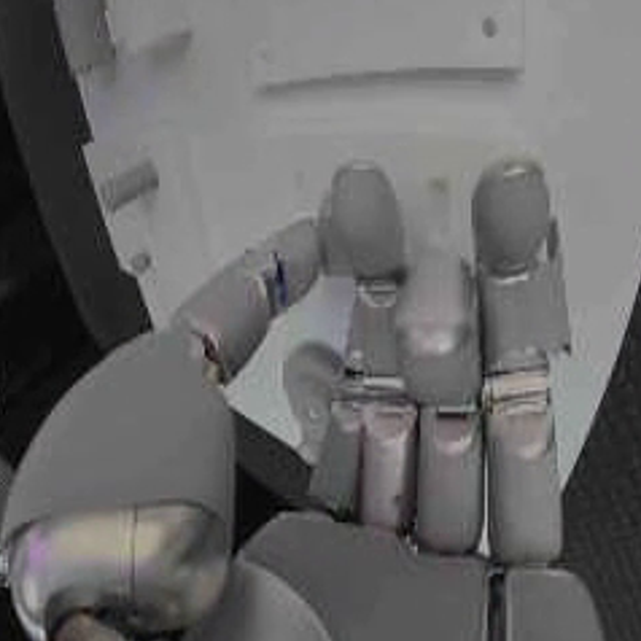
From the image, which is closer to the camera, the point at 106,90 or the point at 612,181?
the point at 612,181

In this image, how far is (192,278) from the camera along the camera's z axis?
25.4 cm

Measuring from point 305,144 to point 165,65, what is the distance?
0.337 ft

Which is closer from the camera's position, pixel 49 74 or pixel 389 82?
pixel 389 82

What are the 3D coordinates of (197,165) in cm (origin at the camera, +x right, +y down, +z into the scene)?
(-7.3, -7.4, 20.5)

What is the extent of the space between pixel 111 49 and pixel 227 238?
132 millimetres

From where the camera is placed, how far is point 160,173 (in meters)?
0.215

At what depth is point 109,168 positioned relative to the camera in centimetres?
25.7

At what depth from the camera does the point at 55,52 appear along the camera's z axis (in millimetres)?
256

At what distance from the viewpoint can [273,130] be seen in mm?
164

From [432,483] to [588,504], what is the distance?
0.492ft

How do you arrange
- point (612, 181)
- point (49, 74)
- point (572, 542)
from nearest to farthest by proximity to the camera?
1. point (612, 181)
2. point (572, 542)
3. point (49, 74)

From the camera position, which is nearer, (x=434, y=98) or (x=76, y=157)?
(x=434, y=98)

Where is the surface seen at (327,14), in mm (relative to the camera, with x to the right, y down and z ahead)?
(4, -89, 116)

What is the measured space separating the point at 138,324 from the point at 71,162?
0.178 m

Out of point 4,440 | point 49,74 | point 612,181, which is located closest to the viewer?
point 612,181

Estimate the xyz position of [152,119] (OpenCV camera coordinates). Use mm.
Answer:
(-109, -106, 212)

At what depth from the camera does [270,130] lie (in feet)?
0.538

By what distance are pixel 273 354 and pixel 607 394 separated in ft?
0.665

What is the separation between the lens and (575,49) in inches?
3.36

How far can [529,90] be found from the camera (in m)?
0.099

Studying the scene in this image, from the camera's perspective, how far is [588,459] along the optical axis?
15.1cm

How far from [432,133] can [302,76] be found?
0.053 m
